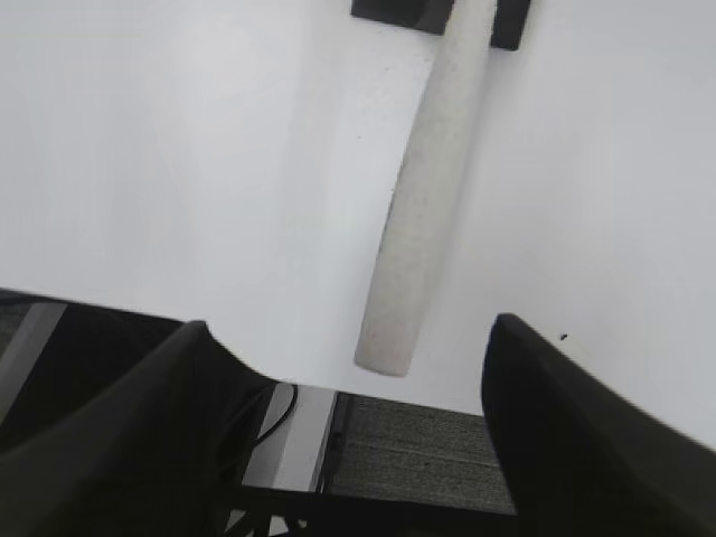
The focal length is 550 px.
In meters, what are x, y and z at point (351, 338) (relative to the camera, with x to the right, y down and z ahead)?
(-0.004, 0.049, 0.293)

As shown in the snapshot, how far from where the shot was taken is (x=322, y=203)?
0.899ft

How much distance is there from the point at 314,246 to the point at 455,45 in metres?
0.153

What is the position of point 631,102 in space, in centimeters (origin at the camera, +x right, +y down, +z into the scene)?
(12.9, -6.9, 26.3)

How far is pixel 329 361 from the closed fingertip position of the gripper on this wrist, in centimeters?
18.0

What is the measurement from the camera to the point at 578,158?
0.270 meters

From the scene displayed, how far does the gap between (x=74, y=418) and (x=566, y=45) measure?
9.93 inches

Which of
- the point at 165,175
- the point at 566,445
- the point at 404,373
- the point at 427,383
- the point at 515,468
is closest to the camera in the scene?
the point at 566,445

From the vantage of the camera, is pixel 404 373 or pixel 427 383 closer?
pixel 404 373

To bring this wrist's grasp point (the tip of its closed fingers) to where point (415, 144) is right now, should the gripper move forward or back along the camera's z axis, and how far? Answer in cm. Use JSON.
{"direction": "forward", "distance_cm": 3.2}

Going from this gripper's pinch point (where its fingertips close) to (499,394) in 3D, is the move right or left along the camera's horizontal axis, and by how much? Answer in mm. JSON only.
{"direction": "right", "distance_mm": 29}

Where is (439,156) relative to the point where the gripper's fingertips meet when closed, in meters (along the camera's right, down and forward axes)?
(0.023, -0.050, 0.029)

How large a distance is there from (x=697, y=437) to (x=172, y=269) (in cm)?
30.4

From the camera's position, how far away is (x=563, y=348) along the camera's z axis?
0.974 ft

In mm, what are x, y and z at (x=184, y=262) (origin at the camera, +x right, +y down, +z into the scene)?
(-90, 8, 281)

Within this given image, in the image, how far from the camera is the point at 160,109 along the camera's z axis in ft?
0.859

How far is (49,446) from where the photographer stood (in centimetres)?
7.3

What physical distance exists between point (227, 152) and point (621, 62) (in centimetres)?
19.1

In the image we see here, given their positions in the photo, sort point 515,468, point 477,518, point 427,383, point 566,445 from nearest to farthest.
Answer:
1. point 566,445
2. point 515,468
3. point 427,383
4. point 477,518

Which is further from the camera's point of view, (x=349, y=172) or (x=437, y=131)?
(x=349, y=172)

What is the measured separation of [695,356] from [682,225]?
0.246 feet

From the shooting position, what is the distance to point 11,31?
0.829 ft

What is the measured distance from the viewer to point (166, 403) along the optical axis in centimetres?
8.9

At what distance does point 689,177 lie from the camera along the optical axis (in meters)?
0.273

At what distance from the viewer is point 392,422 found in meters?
1.153

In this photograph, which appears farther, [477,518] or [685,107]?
[477,518]

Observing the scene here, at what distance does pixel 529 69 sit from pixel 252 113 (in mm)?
132
